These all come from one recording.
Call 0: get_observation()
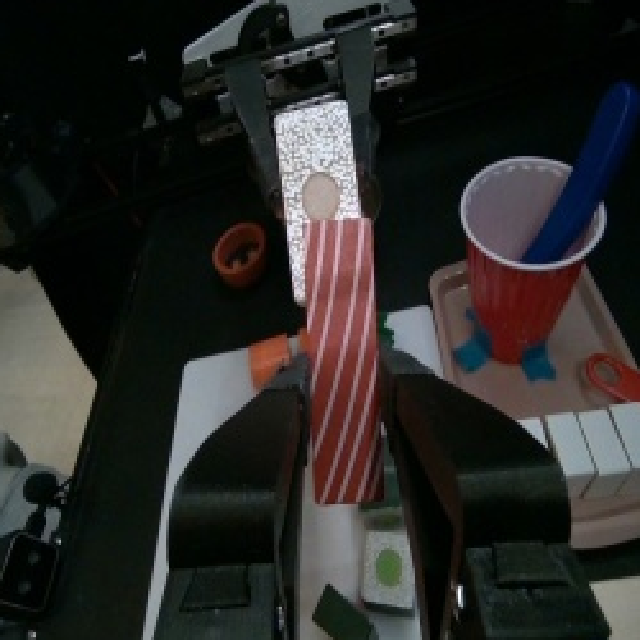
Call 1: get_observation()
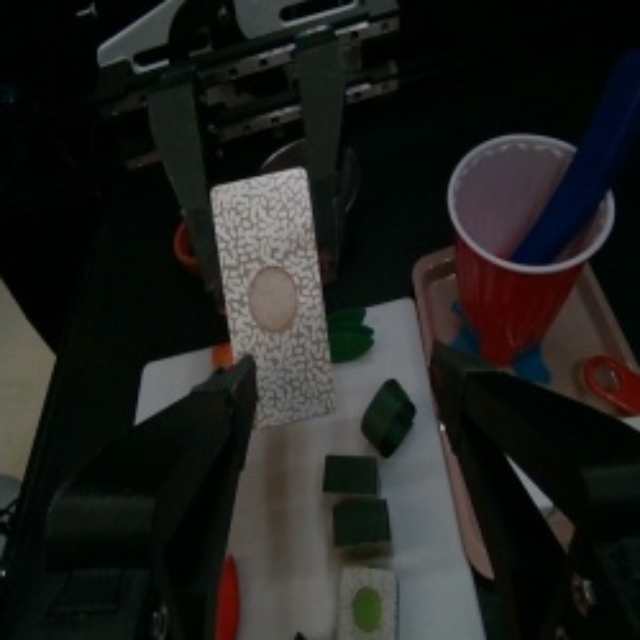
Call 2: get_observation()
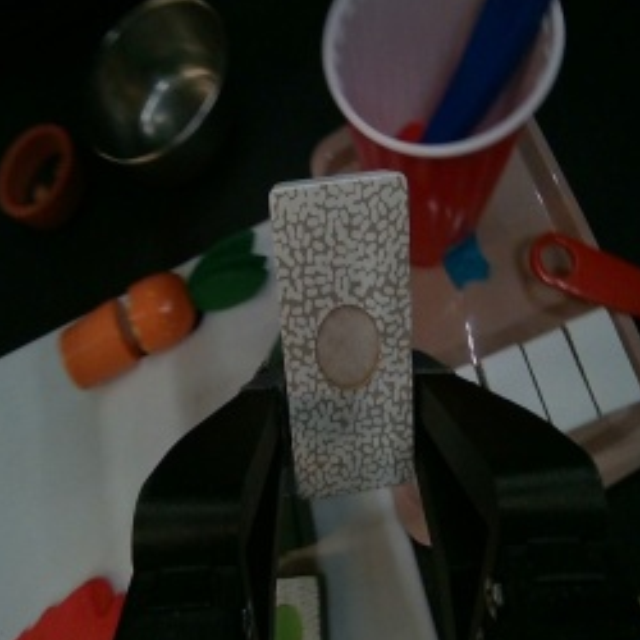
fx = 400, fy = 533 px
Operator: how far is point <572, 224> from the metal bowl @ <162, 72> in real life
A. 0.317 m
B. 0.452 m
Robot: A. 0.317 m
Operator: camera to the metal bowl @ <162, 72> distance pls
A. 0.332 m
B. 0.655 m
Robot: A. 0.332 m
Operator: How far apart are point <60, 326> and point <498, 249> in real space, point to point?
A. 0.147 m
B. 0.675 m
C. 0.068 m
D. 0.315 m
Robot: D. 0.315 m
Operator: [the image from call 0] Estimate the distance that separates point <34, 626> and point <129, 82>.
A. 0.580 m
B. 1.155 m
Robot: A. 0.580 m
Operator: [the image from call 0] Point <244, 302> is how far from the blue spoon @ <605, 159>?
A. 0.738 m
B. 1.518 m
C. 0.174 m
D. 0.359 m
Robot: D. 0.359 m
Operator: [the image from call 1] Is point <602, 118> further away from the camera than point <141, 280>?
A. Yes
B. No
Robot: B. No
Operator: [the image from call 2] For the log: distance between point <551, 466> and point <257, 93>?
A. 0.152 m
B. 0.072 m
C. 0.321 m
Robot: C. 0.321 m
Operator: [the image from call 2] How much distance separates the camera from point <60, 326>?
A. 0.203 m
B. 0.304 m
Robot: B. 0.304 m
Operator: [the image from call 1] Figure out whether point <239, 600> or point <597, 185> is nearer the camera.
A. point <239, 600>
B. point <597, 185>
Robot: B. point <597, 185>
